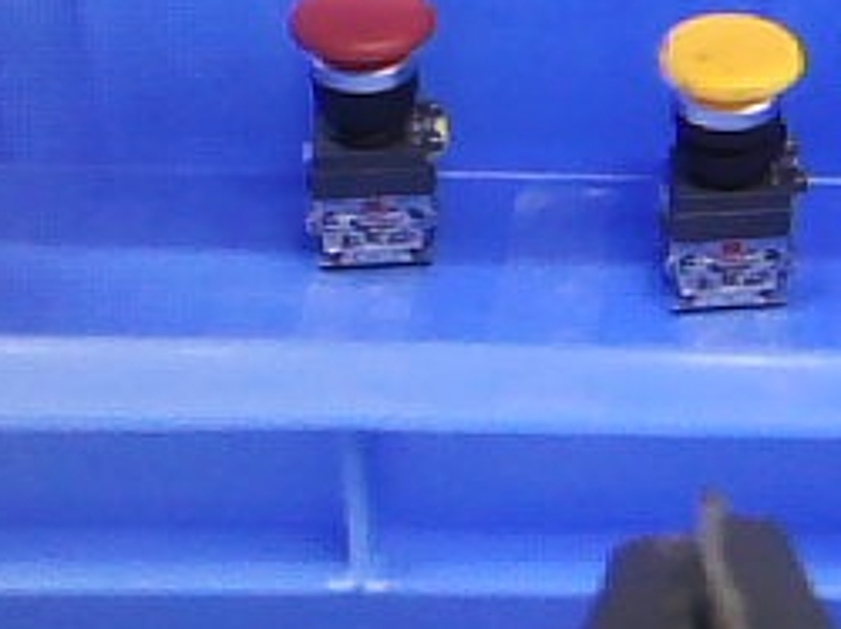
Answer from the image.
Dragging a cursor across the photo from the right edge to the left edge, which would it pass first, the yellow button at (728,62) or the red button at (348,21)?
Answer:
The yellow button.
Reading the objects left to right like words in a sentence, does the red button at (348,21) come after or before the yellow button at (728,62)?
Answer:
Before.
